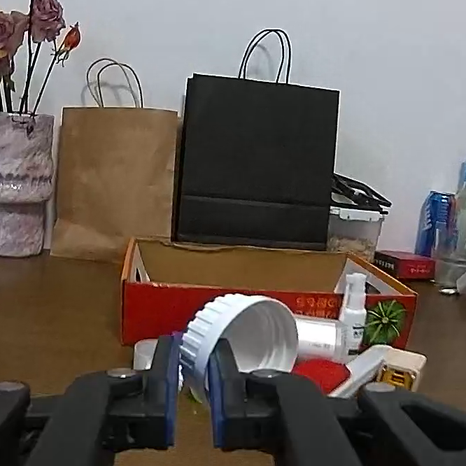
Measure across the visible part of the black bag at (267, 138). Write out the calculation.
True span ~ 25.8 cm
Opposite edges: (182, 131), (336, 145)
Apparent span = sqrt((336 - 182)**2 + (145 - 131)**2) = 155 px
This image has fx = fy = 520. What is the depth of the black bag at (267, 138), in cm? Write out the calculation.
Distance = focal length * true span / apparent span = 520 * 25.8 / 155 = 86.6 cm
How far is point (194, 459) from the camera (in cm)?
34.0
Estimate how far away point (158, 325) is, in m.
0.519
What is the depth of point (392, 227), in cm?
100.1
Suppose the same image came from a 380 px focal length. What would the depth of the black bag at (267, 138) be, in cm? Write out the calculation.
Distance = focal length * true span / apparent span = 380 * 25.8 / 155 = 63.3 cm
